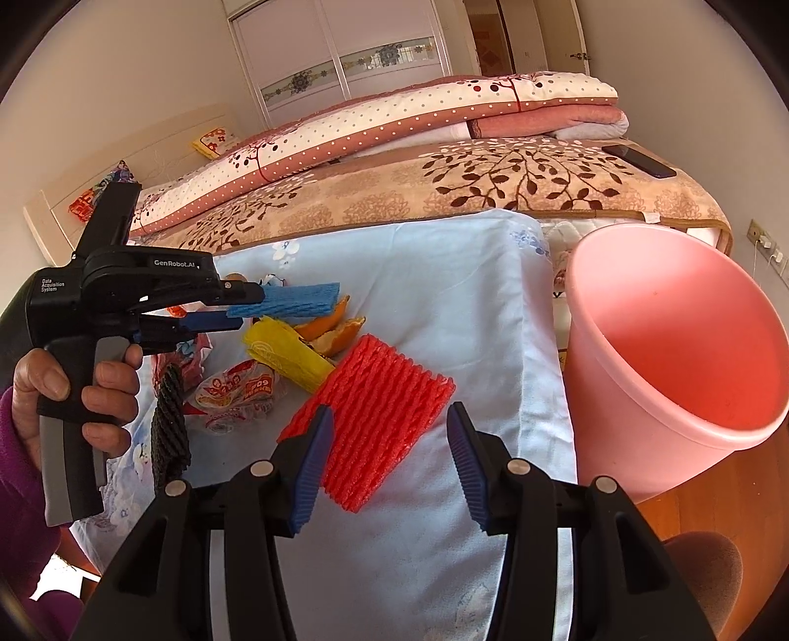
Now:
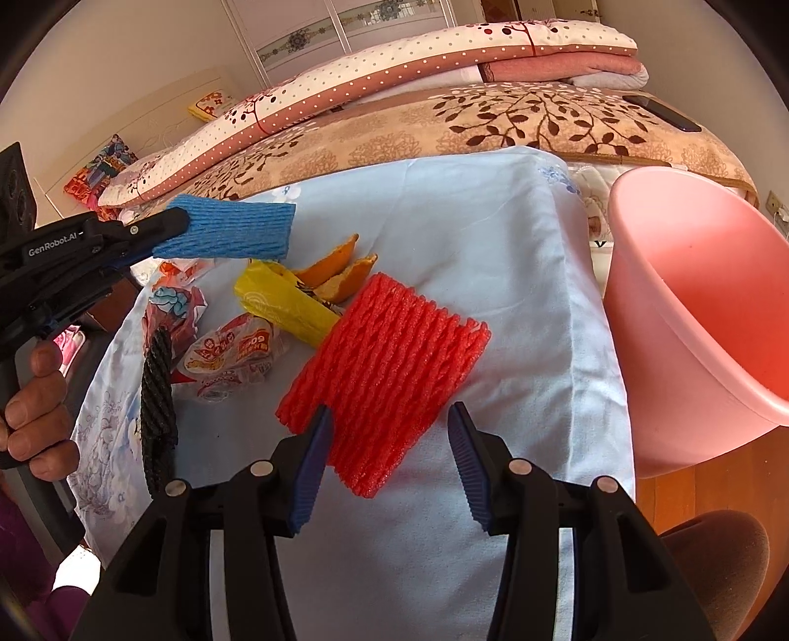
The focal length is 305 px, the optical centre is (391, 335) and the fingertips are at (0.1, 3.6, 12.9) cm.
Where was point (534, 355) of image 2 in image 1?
[490, 402]
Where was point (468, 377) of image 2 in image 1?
[436, 421]
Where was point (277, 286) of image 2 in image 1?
[282, 337]
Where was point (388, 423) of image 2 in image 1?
[372, 453]
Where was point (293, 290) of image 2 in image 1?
[295, 341]
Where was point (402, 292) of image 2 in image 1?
[385, 350]
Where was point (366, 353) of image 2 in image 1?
[354, 397]
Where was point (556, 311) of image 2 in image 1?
[511, 366]
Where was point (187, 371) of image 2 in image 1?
[198, 405]
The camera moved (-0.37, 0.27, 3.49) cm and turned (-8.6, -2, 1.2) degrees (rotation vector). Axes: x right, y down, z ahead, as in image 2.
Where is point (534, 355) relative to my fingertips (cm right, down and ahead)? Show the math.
Same point in image 1: (490, 402)
Lens distortion: too large to triangulate
Estimated depth ≈ 12.9 cm
Right of the camera ≈ 6.5 cm
Down from the camera ≈ 0.9 cm
From the fingertips = (right, down, depth) − fingertips = (6.5, 0.9, 12.9) − (0.1, 3.6, 12.9) = (6.4, -2.7, 0.0) cm
Is that point where the fingertips would close? no
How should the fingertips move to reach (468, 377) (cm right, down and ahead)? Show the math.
Same point in image 1: (436, 421)
Lens distortion: small
Without the rotation = (436, 421) rotated by (8.6, 2, -1.2) degrees = (447, 373)
Shift in x = 447 − 468 = -21 px
Pixels from centre = 447 − 391 = 56 px
Depth = (focal length × move right − pixels from centre × move ahead) / shift = (305 × (-0.37) − 56 × 3.49) / (-21) = (-112.85 − 195.44) / (-21) = -308.29 / (-21) = 14.7 cm
Right of the camera = (x − centre x) × depth / focal length = (468 − 391) × 14.7 / 305 = 3.7 cm
Down from the camera = (y − centre y) × depth / focal length = (377 − 335) × 14.7 / 305 = 2.0 cm
From the fingertips = (right, down, depth) − fingertips = (3.7, 2.0, 14.7) − (0.1, 3.6, 12.9) = (3.6, -1.6, 1.8) cm
Is that point where the fingertips would close? no
